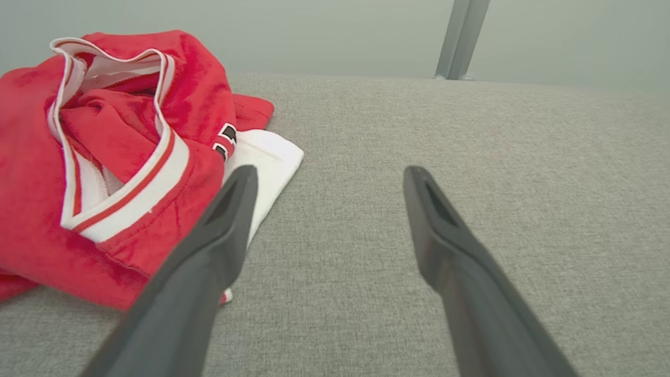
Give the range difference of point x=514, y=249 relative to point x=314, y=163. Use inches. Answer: Close to -1.8 inches.
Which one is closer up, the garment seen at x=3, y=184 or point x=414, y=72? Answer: The closer one is the garment seen at x=3, y=184.
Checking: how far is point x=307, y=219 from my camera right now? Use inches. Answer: Its depth is about 9.4 inches.
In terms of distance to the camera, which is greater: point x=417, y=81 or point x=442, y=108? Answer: Point x=417, y=81.
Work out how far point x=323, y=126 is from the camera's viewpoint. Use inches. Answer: Roughly 12.7 inches from the viewpoint.
